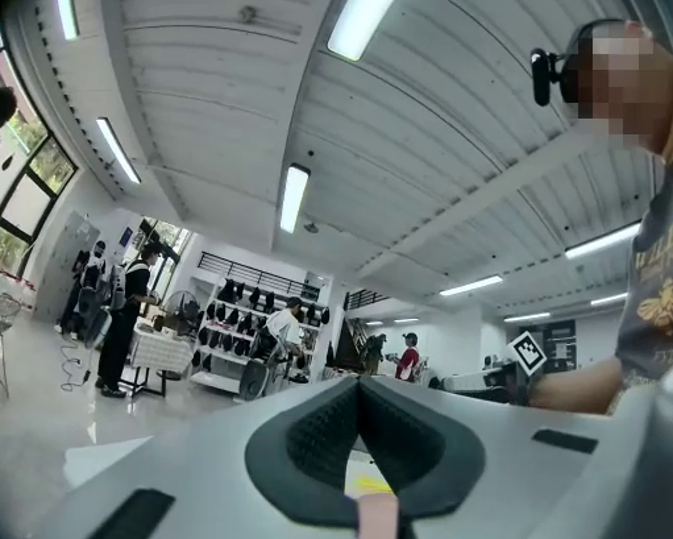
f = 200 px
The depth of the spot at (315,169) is 223 centimetres.
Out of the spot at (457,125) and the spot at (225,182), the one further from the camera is the spot at (225,182).
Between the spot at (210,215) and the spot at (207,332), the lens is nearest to the spot at (207,332).
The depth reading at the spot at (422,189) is 211 centimetres.
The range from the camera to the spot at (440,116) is 132 centimetres.
